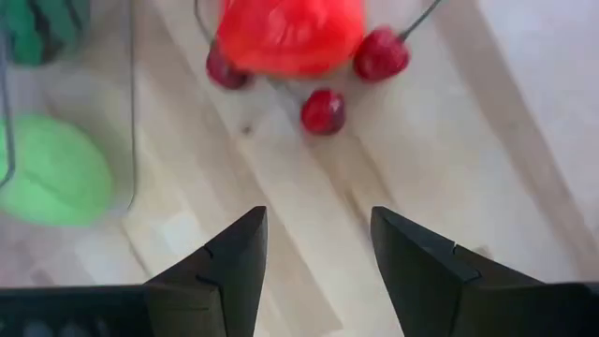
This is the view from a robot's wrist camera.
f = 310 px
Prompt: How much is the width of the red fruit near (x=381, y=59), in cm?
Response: Just about 2.2 cm.

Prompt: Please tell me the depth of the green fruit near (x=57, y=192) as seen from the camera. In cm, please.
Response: About 14.8 cm from the camera.

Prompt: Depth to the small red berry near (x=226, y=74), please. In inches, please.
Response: 5.6 in or so.

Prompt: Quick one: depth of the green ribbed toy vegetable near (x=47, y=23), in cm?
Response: Close to 16.2 cm.

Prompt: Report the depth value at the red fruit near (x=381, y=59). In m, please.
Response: I'd say 0.128 m.

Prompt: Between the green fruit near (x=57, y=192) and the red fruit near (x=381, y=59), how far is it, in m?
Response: About 0.165 m, straight-line.

